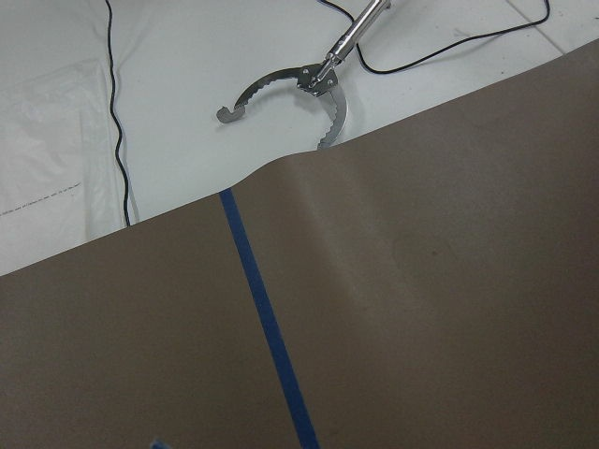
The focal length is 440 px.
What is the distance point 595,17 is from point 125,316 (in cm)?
60.7

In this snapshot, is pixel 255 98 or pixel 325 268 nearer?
pixel 325 268

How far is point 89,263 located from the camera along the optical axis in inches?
13.18

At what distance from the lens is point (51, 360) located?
0.30 metres

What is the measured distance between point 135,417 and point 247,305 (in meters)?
0.10

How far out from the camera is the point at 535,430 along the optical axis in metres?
0.24

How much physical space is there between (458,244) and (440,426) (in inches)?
4.56

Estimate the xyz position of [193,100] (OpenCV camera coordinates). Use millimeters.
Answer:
(-136, -162, 556)

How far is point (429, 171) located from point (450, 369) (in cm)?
14.4

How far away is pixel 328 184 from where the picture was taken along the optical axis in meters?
0.33

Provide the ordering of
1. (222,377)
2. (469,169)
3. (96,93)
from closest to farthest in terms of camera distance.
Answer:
(222,377)
(469,169)
(96,93)

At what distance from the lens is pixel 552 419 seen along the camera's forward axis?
238 millimetres

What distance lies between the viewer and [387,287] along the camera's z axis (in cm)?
28.8

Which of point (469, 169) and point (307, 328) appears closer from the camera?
point (307, 328)

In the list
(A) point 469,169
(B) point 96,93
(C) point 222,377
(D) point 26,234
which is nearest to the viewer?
(C) point 222,377

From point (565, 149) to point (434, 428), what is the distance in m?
0.22

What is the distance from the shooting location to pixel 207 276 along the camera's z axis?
0.31m

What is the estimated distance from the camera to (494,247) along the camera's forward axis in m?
0.29

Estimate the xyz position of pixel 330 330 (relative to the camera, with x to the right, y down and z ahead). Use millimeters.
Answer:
(20, 67, 280)

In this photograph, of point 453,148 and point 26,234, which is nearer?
point 453,148

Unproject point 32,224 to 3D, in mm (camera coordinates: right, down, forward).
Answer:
(-306, -3, 496)

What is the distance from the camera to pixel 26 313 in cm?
32.2

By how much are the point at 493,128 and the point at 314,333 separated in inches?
8.24
